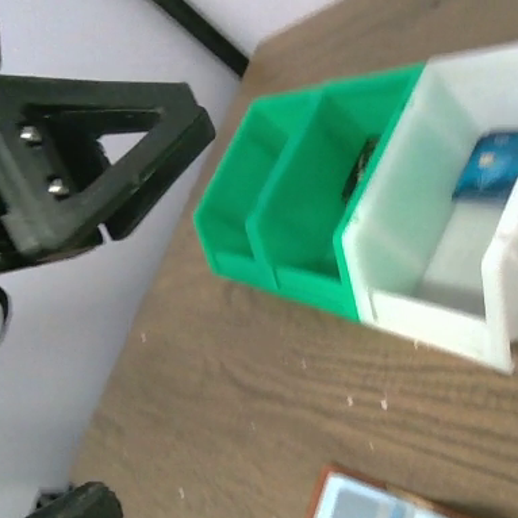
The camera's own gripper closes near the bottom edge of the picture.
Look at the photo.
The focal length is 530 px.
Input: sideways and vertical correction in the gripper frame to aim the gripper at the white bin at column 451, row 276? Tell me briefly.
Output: Shift 8.7cm right and 5.7cm down.
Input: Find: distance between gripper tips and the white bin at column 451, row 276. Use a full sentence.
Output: The fingertips are 30.3cm from the white bin at column 451, row 276.
